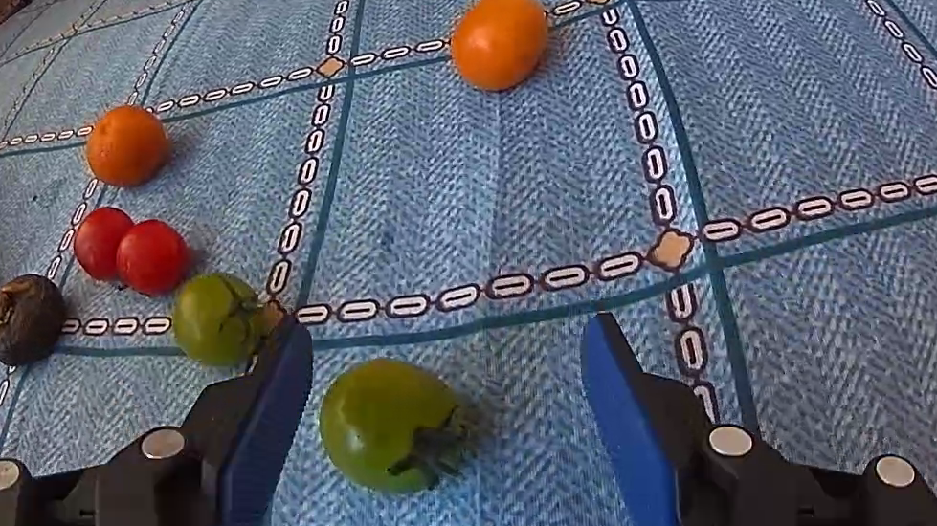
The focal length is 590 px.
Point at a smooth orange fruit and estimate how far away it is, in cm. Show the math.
Location: (501, 35)
Endpoints: (465, 13), (536, 66)
Size in pixels = √((536 - 465)² + (66 - 13)²) = 89 px
Physical size ≈ 3.4 cm
Distance from the camera = focal length × physical size / size in pixels = 590 × 3.4 / 89 = 22.5 cm
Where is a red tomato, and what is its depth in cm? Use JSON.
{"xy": [103, 230], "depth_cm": 20.1}
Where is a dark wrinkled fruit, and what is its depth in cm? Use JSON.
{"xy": [29, 312], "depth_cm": 18.4}
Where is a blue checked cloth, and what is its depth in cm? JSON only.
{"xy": [773, 143], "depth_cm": 17.1}
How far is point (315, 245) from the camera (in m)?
0.20
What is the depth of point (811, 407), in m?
0.11
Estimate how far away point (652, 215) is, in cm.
16.9
